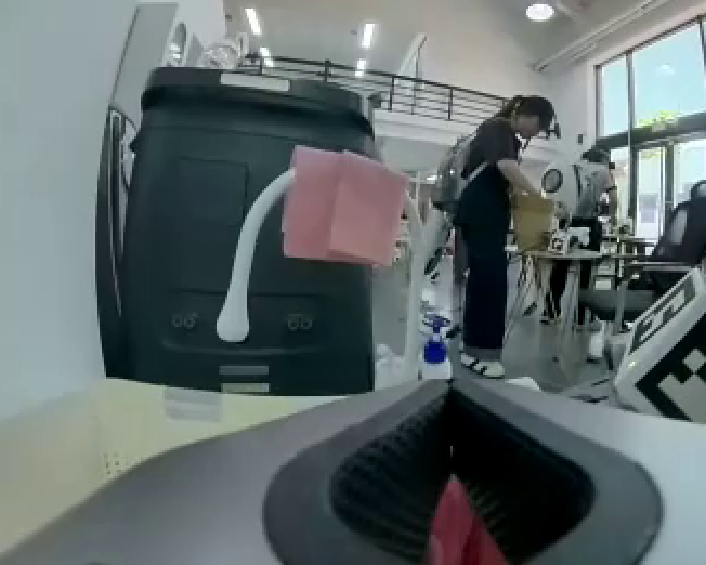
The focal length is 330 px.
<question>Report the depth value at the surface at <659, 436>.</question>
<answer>0.052 m.</answer>
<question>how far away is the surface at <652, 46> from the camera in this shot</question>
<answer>2.805 m.</answer>
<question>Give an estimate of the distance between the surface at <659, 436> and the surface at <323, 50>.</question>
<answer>6.313 m.</answer>
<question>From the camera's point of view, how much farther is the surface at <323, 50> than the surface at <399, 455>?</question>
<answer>4.804 m.</answer>
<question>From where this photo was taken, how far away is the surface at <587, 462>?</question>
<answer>0.054 m.</answer>
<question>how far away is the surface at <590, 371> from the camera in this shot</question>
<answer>1.435 m.</answer>
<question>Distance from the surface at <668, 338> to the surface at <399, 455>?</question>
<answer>0.135 m.</answer>
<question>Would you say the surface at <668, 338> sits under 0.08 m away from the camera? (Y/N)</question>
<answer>N.</answer>
